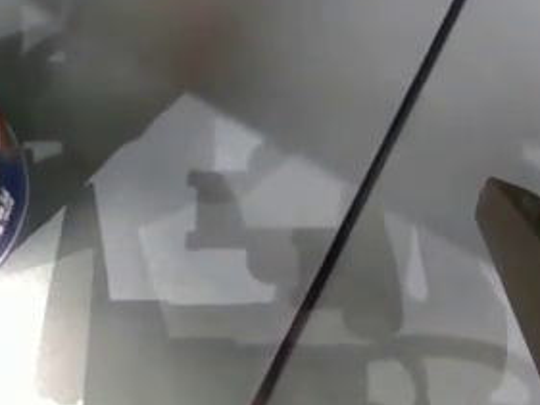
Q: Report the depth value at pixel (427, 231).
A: It's roughly 215 mm from the lens.
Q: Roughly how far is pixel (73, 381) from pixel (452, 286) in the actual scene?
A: I get 122 mm.
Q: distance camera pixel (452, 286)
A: Somewhere near 211 mm.
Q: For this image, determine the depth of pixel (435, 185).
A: Depth: 221 mm.
